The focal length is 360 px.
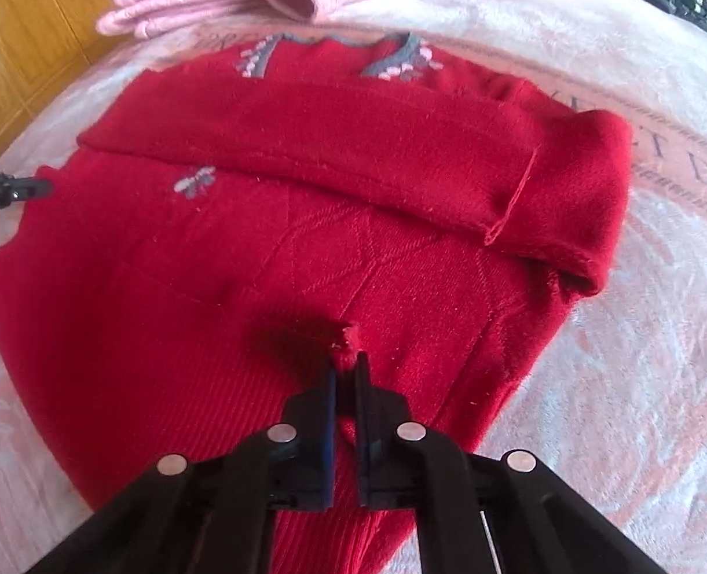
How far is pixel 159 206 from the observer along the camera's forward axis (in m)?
0.211

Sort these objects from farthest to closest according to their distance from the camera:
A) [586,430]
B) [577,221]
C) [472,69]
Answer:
[472,69] > [577,221] > [586,430]

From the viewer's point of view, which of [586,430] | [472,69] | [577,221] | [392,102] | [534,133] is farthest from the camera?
[472,69]

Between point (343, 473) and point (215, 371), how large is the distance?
75mm

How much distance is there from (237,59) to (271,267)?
0.280 m

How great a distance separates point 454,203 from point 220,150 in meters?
0.157

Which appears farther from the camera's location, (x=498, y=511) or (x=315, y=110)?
(x=315, y=110)

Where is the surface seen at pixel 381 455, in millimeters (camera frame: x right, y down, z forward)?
(7, 40, 78)

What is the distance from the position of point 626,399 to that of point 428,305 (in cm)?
11.1

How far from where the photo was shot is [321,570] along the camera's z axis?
10.6 cm

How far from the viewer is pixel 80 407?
149 mm

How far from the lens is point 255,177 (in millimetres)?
208

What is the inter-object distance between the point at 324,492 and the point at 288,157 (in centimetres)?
18.6

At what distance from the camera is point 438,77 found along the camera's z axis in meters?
0.239

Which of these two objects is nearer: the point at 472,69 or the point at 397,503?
the point at 397,503

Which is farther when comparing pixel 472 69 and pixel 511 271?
pixel 472 69

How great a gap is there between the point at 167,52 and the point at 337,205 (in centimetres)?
43.8

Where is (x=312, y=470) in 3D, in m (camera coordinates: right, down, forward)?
(-0.009, 0.042, 0.073)

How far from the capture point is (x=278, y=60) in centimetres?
29.0

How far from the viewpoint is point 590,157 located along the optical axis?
168 millimetres

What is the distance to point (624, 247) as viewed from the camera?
16.0cm

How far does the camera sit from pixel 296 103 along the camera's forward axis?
23.1 centimetres

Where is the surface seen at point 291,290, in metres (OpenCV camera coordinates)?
(-0.030, 0.002, 0.169)
